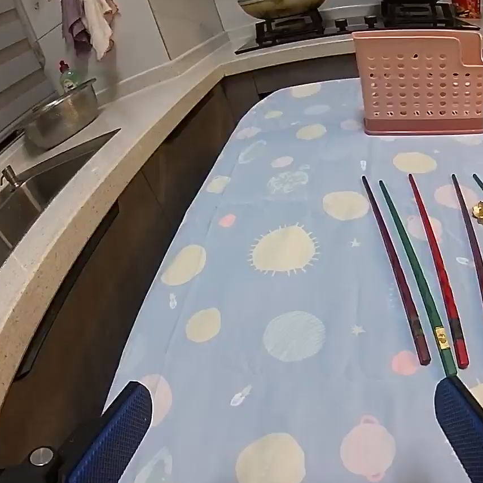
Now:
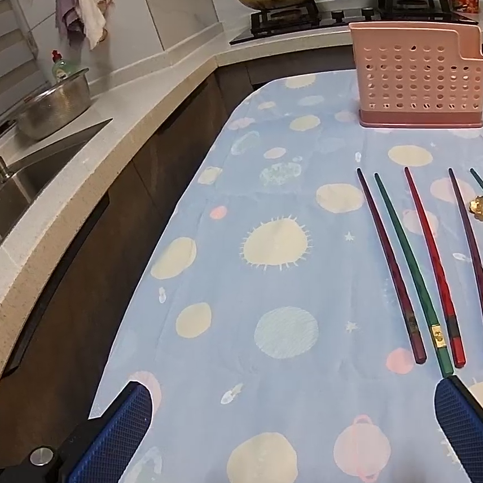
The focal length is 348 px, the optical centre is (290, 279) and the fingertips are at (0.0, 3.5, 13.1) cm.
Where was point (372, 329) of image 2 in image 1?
[377, 331]
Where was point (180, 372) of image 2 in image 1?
[189, 375]
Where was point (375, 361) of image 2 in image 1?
[380, 363]
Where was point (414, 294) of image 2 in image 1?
[418, 298]
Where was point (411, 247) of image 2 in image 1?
[415, 252]
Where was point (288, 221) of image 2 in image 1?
[296, 228]
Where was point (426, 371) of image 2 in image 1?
[430, 372]
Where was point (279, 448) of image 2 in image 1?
[286, 448]
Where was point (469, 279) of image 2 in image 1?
[472, 283]
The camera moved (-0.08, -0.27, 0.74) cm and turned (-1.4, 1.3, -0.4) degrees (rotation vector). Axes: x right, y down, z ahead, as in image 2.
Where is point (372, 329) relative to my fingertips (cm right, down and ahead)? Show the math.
Same point in image 1: (377, 331)
Lens distortion: small
Corrected for the turn = (377, 331) rotated by (1.4, -1.3, 0.4) degrees = (368, 323)
Shift in y = 323 − 329 = -6 px, too small to triangulate
Depth ≈ 24.8 cm
Right of the camera ≈ 6.0 cm
Down from the camera ≈ 3.7 cm
Offset = (right, down, depth) − fingertips = (6.0, 3.7, 24.8) − (0.0, 3.5, 13.1) = (6.0, 0.2, 11.7) cm
Between the fingers? no
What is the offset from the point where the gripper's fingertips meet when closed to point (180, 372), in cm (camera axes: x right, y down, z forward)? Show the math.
Same point in image 1: (189, 375)
Lens distortion: small
Corrected for the turn = (189, 375) rotated by (1.4, -1.3, 0.4) degrees = (180, 366)
Shift in y = 366 − 372 = -6 px, too small to triangulate
Depth ≈ 25.3 cm
Right of the camera ≈ -8.5 cm
Down from the camera ≈ 7.2 cm
Offset = (right, down, depth) − fingertips = (-8.5, 7.2, 25.3) − (0.0, 3.5, 13.1) = (-8.5, 3.7, 12.2) cm
Between the fingers? no
